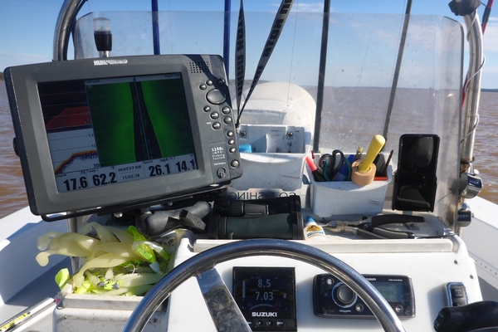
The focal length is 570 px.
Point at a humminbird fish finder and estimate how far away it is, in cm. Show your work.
Location: (122, 131)
Endpoints: (16, 136), (233, 124)
Apparent size = √((233 − 16)² + (136 − 124)²) = 217 px
True size ≈ 34.3 cm
Distance from the camera = focal length × true size ÷ apparent size = 570 × 34.3 ÷ 217 = 90.1 cm
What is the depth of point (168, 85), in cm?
92.1
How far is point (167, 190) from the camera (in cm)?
91.1
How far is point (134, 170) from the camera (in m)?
0.906
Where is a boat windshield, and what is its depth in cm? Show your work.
Location: (340, 71)
Endpoints: (81, 18), (460, 108)
Apparent size = √((460 − 81)² + (108 − 18)²) = 390 px
True size ≈ 83.7 cm
Distance from the camera = focal length × true size ÷ apparent size = 570 × 83.7 ÷ 390 = 122.3 cm
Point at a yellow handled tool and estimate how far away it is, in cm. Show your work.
Location: (372, 153)
Endpoints: (361, 171), (382, 136)
Apparent size = √((382 − 361)² + (171 − 136)²) = 41 px
True size ≈ 7.3 cm
Distance from the camera = focal length × true size ÷ apparent size = 570 × 7.3 ÷ 41 = 101.5 cm
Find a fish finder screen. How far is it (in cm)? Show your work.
Location: (117, 129)
Endpoints: (47, 133), (190, 128)
Apparent size = √((190 − 47)² + (133 − 128)²) = 143 px
True size ≈ 22.5 cm
Distance from the camera = focal length × true size ÷ apparent size = 570 × 22.5 ÷ 143 = 89.7 cm
